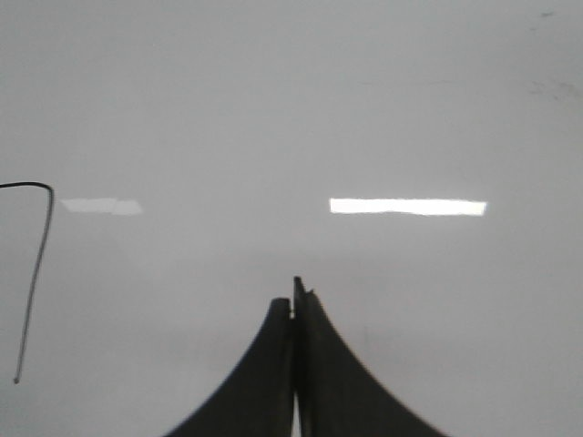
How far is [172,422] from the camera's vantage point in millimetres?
353

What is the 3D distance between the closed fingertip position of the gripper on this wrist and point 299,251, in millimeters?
235

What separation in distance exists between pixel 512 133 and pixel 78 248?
360 mm

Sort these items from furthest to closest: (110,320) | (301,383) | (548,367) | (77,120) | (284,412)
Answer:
(77,120) > (110,320) > (548,367) > (301,383) > (284,412)

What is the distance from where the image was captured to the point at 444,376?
12.65 inches

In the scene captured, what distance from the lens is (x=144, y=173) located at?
38.4cm

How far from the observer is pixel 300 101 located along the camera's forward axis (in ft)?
1.207

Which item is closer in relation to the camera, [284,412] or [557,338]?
[284,412]

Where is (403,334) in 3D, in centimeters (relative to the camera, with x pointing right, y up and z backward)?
(8.4, -9.3, -33.0)

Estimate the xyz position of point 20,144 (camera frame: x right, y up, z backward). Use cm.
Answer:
(-24.2, 5.7, -40.8)

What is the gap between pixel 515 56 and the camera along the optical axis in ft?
1.128

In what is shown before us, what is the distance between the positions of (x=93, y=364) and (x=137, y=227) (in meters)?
0.117

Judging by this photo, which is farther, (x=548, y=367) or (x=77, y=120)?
(x=77, y=120)

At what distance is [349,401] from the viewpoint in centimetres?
6.9

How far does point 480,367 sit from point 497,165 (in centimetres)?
14.6

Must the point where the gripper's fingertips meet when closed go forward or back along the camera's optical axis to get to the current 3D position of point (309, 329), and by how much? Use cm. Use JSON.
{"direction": "back", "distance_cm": 2.3}

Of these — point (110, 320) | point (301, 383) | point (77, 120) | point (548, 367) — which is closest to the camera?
point (301, 383)

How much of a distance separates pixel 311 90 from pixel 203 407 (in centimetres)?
32.6

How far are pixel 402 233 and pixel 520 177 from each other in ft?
0.307

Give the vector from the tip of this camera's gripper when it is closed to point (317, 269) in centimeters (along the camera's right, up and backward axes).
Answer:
(1.9, -1.5, -23.0)

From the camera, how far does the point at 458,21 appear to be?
355mm

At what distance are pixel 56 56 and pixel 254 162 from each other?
21.4 cm

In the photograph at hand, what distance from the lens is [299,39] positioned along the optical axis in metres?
0.376

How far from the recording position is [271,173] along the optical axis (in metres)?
0.364

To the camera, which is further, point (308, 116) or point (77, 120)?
point (77, 120)

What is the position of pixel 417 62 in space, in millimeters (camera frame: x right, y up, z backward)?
(102, 115, -356)

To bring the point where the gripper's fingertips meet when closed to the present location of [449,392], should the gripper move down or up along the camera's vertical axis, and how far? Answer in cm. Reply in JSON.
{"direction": "down", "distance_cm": 9.9}
